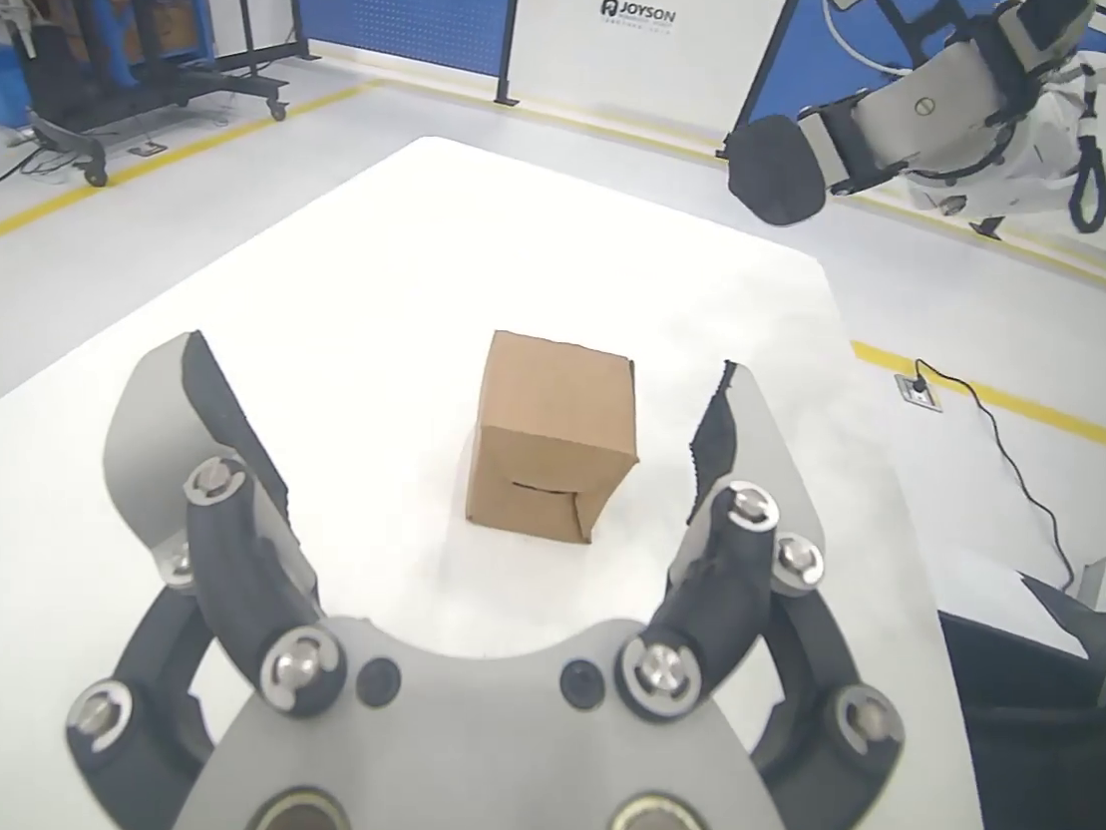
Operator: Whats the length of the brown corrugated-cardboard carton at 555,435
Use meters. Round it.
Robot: 0.11 m.
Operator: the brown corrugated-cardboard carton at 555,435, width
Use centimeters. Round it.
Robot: 8 cm.
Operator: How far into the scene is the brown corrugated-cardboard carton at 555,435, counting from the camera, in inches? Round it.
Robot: 9 in.
